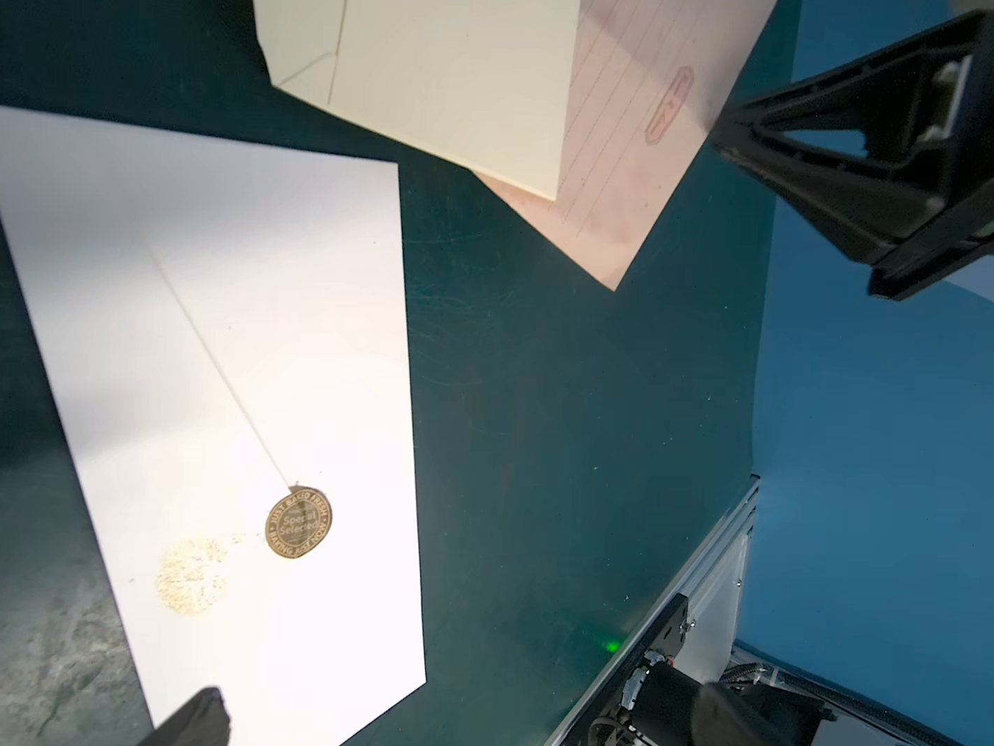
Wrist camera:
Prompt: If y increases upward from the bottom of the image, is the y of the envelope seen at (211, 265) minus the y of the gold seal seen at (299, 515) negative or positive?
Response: positive

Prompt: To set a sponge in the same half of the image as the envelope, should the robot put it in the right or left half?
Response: left

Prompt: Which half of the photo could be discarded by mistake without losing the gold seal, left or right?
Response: right

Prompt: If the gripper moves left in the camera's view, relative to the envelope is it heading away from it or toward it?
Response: toward it

